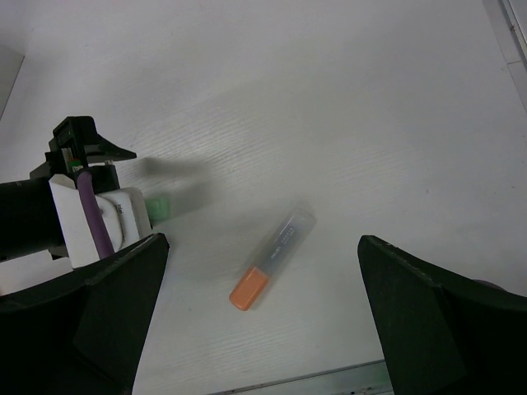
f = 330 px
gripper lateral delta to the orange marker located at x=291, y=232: Right by 31 mm.
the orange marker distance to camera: 329 mm.
